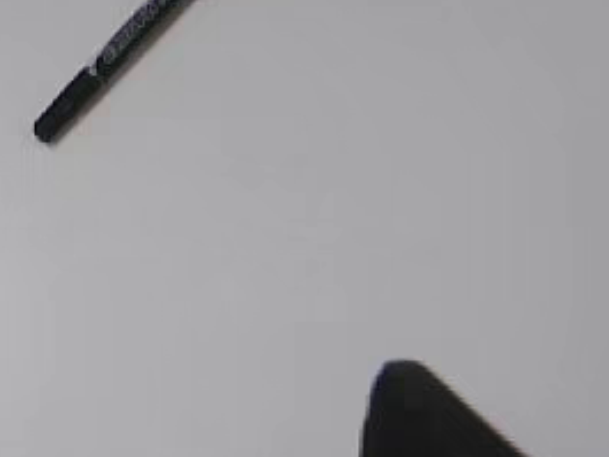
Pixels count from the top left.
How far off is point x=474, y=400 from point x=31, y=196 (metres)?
0.149

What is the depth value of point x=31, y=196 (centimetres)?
35.0

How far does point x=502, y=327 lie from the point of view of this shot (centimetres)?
35.4

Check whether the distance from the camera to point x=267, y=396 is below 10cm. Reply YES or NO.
NO.

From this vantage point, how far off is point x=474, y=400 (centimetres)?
34.2

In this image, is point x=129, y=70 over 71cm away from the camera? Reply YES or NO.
NO.

